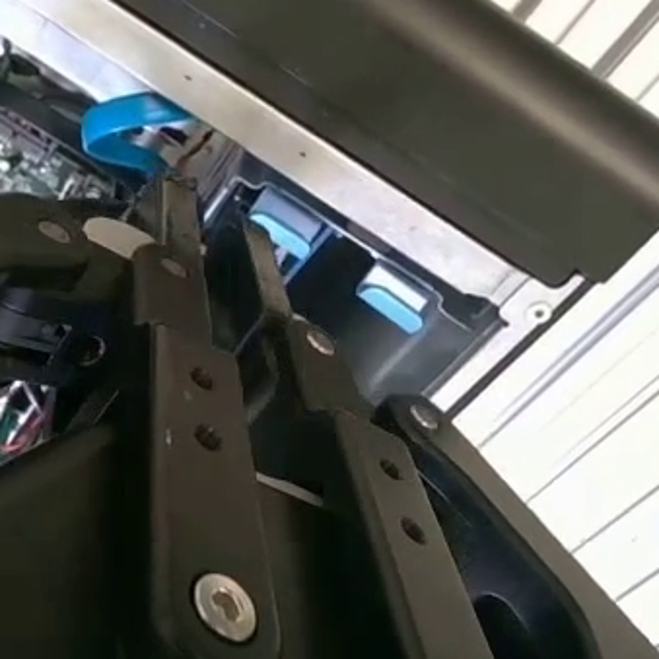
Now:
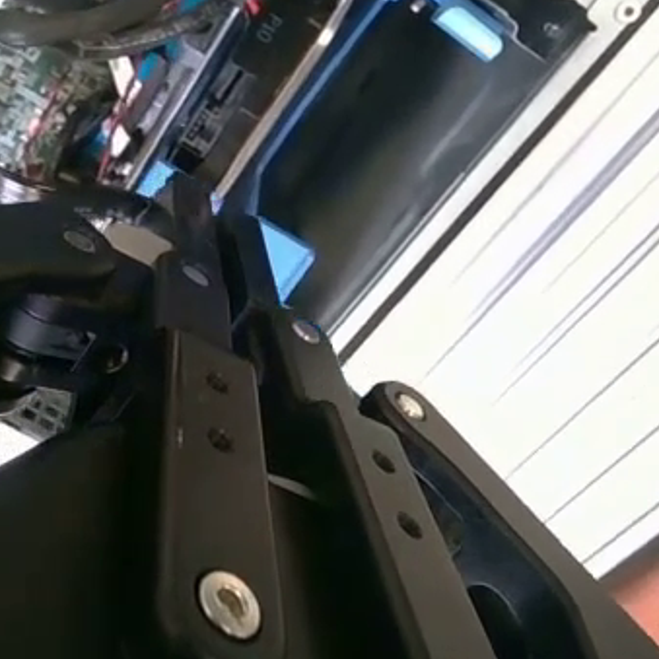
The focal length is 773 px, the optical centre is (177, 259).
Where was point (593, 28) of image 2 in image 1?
[506, 324]
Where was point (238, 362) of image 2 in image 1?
on the gripper
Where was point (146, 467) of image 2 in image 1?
on the gripper
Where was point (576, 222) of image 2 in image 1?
[568, 374]
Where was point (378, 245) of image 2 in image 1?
hidden
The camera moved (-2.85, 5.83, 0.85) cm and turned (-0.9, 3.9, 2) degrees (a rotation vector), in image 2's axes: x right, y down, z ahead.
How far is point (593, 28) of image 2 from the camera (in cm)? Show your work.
In image 1: (506, 324)
Lens distortion: small
With the camera's turn undone = (506, 324) rotated by (0.9, -3.9, -2) degrees = (447, 300)
Disparity in y = 300 - 28 = 272 px
Pixels from centre = 300 - 259 = 41 px
Depth = (focal length * move down - pixels from centre * move ahead) / disparity = (773 * 5.83 - 41 * 0.85) / 272 = (4506.59 - 34.85) / 272 = 4471.74 / 272 = 16.4 cm
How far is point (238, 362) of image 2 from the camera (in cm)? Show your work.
In image 1: it moves with the camera, so can't triangulate
Estimated depth: about 10.0 cm
